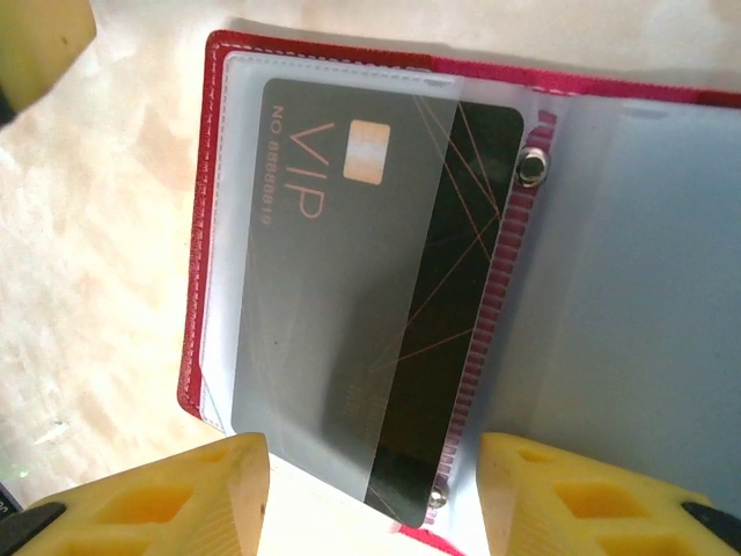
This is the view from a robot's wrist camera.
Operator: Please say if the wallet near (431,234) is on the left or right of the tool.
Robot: Right.
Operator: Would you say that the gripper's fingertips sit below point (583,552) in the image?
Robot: Nope.
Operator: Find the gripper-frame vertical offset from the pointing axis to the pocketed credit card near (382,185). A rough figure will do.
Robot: 5 centimeters up.
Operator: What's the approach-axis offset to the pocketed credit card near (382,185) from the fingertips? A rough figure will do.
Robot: 2 centimeters.
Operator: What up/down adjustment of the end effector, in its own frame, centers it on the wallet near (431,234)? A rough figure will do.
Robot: 4 centimeters up.
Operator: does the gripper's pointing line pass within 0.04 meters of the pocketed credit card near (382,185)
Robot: Nope.
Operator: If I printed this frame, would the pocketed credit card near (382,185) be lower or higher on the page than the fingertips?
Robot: Higher.
